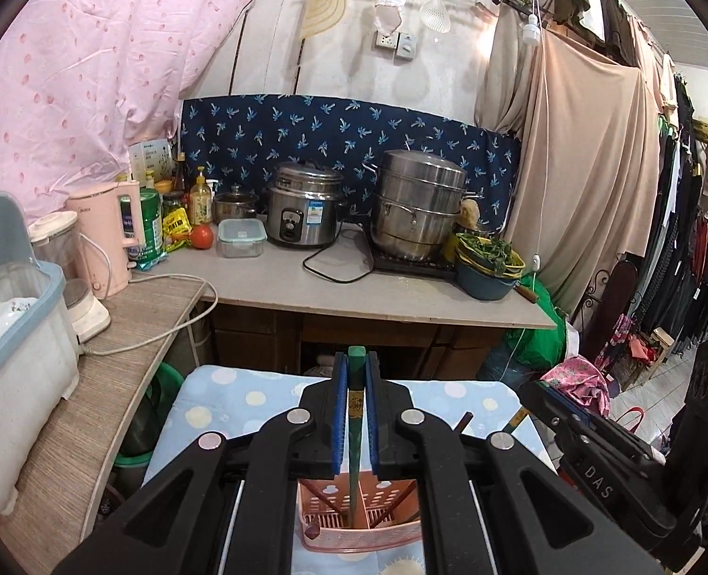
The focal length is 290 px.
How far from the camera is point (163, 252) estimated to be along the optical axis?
0.717 m

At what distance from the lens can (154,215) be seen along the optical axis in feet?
2.051

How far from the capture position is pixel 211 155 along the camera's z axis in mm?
1008

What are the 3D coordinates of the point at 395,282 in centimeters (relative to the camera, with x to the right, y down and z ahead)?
(12.3, -1.5, 85.3)

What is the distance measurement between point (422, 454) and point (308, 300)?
642mm

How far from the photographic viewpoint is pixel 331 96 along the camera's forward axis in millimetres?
1012

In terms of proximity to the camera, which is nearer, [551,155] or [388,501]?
[388,501]

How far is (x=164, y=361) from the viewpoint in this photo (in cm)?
67.1

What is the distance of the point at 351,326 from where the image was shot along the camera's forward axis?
32.57 inches

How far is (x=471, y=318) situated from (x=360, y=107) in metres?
0.851

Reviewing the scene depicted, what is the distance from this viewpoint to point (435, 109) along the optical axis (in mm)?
1067

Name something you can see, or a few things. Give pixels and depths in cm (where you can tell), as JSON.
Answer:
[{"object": "grey countertop", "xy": [355, 285], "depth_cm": 79.8}, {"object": "clear lidded box", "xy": [241, 237]}, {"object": "pink kettle", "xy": [108, 233]}, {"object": "white dish box", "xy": [20, 337]}, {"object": "tiled floor", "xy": [656, 393]}, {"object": "stacked steel steamer", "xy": [421, 205], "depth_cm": 79.7}]

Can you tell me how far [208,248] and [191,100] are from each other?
663 mm

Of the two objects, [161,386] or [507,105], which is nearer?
[161,386]

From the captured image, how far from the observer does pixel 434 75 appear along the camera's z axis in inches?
38.64

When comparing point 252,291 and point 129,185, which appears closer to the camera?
point 129,185

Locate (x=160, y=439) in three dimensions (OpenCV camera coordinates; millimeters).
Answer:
(-309, 243, 338)

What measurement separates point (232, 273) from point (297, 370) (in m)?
0.419
